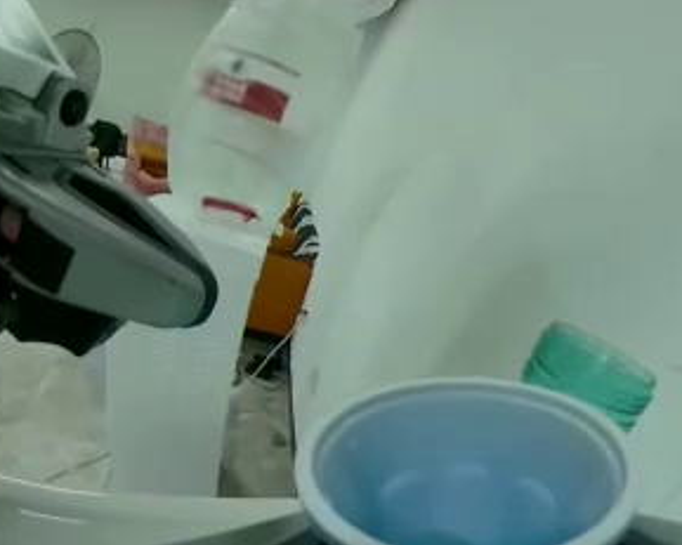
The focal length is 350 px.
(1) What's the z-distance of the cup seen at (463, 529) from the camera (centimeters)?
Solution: It's about 8.7 cm away.
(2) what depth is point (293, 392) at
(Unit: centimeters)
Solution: Roughly 148.3 cm.
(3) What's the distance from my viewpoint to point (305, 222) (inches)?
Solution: About 92.7 in from the camera.
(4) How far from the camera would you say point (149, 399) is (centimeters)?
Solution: Estimated at 77.6 cm.
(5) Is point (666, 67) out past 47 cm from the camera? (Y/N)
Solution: N
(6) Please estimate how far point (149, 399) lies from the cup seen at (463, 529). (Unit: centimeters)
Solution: Close to 85.6 cm.
